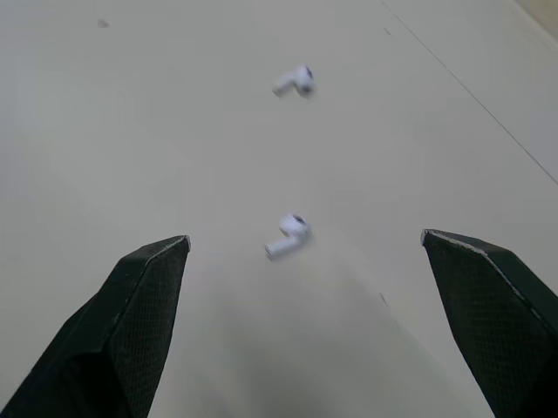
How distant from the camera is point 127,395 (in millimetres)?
62

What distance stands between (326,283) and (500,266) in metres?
0.12

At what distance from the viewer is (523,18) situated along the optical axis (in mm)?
336

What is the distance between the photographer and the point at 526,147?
0.27 meters

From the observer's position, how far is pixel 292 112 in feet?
0.78

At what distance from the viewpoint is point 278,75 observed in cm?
24.5

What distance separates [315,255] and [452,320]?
10.7cm

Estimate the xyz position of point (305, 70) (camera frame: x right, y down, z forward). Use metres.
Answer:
(0.018, -0.103, 0.249)

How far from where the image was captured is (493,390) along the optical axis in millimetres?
70

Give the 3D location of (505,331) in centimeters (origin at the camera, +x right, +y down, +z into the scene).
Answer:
(4.4, 2.4, 6.6)

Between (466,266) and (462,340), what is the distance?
0.061ft

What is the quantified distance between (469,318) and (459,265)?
0.01 m

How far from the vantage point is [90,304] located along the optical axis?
0.208 feet

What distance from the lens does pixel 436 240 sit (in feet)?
0.32

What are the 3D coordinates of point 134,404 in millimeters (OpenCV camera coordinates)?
(-28, 37, 65)

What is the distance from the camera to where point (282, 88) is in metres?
0.24

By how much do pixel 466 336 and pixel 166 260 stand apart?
74 millimetres
